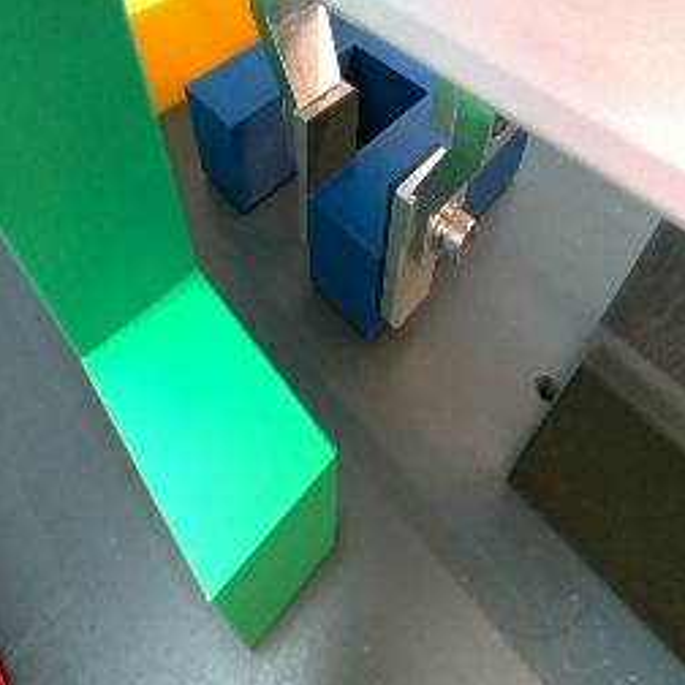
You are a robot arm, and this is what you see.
[INFO] camera-to-pixel (572, 188) distance: 192 millimeters.
[INFO] farther item, pixel (572, 558) vs pixel (50, 93): Pixel (572, 558).
[INFO] closer to camera (pixel (553, 161) vs pixel (74, 167)): Pixel (74, 167).
[INFO] pixel (509, 406) distance to camera: 141 millimeters.
[INFO] distance pixel (572, 188) to pixel (74, 167): 194 millimeters.
